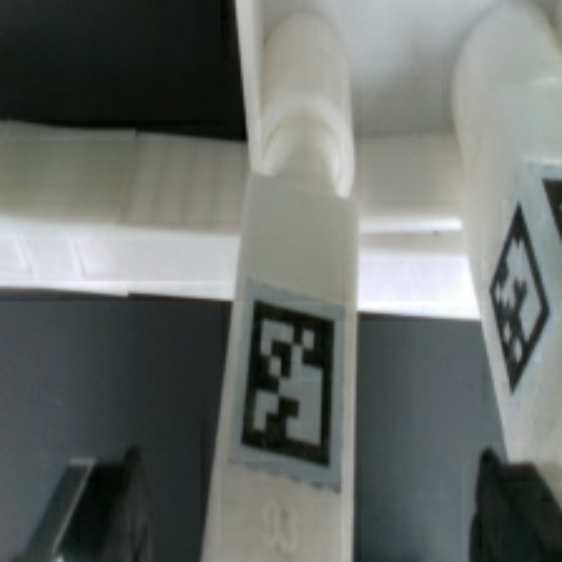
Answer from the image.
(1) please estimate depth for the tag located at <297, 377>
1) 0.7 in
2) 1.2 in
3) 3.7 in
4) 2.1 in
Solution: 3
(2) Which has the lower depth value, point <217, 212> or point <89, 372>?
1) point <217, 212>
2) point <89, 372>
Solution: 1
(3) What's the depth of point <28, 402> in this frame?
1) 18.2 in
2) 68.5 in
3) 9.4 in
4) 35.4 in
Solution: 3
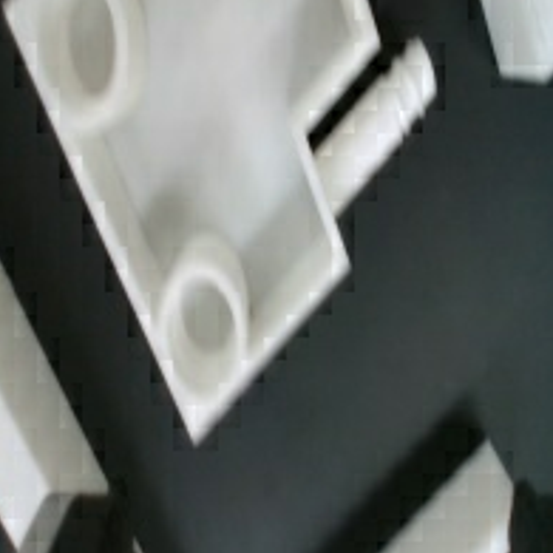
(4) please estimate depth for the short peg located at <381, 112>
1) 6.6 in
2) 9.8 in
Solution: 1
(5) What's the depth of the flat slab located at <211, 146> in this frame?
1) 13.2 in
2) 7.1 in
Solution: 2
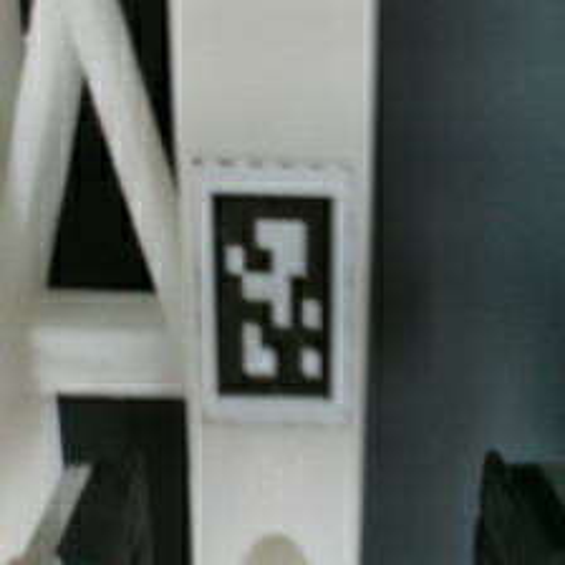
(6) please estimate depth for the white leg bar located at <278, 102>
1) 2.4 in
2) 4.1 in
Solution: 1
(7) What's the depth of point <541, 382> in this frame?
1) 1.1 in
2) 4.0 in
3) 7.6 in
4) 2.1 in
Solution: 2
